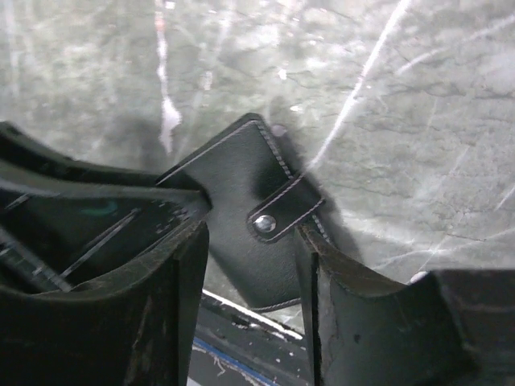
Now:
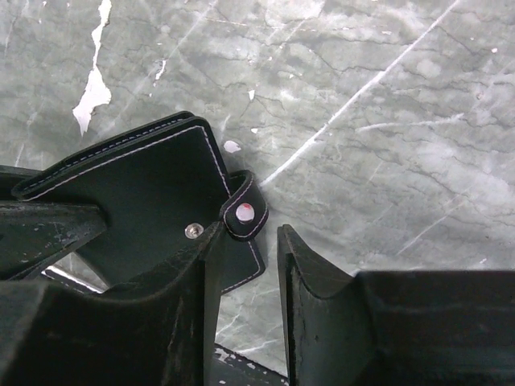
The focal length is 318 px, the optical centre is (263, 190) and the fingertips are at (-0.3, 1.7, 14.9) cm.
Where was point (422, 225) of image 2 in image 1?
out of view
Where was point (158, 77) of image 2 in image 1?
[207, 88]
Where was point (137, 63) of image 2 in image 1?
[191, 83]
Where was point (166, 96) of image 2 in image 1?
[217, 101]
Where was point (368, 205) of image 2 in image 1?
[437, 155]
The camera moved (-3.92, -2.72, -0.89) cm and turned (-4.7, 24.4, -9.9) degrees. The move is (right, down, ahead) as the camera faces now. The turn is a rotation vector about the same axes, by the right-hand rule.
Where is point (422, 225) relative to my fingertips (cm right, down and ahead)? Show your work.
Match in image 1: out of view, so can't triangulate
Depth by eye: about 16.2 cm
Right of the camera = (x - centre x) * depth / focal length = (422 - 263) * 16.2 / 318 = 8.1 cm
Down from the camera = (y - centre y) * depth / focal length = (225 - 190) * 16.2 / 318 = 1.8 cm
From the fingertips = (right, down, depth) - fingertips = (8.1, 1.8, 16.2) - (-0.3, 1.7, 14.9) = (8.4, 0.1, 1.3) cm
Would closing now pinch that exact spot? no
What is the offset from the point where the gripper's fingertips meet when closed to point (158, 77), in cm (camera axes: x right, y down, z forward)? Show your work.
Match in image 1: (207, 88)
Lens distortion: small
Corrected for the turn = (207, 88) rotated by (4.7, -24.4, 9.9) degrees = (68, 13)
Disparity in x = 68 - 158 = -90 px
Pixels from centre = 68 - 263 = -195 px
Depth = (focal length * move right - pixels from centre * move ahead) / disparity = (318 * (-3.92) - (-195) * (-0.89)) / (-90) = (-1246.56 - 173.55) / (-90) = -1420.11 / (-90) = 15.8 cm
Right of the camera = (x - centre x) * depth / focal length = (158 - 263) * 15.8 / 318 = -5.2 cm
Down from the camera = (y - centre y) * depth / focal length = (77 - 190) * 15.8 / 318 = -5.6 cm
From the fingertips = (right, down, depth) - fingertips = (-5.2, -5.6, 15.8) - (-0.3, 1.7, 14.9) = (-4.9, -7.3, 0.9) cm
Would closing now pinch that exact spot? no
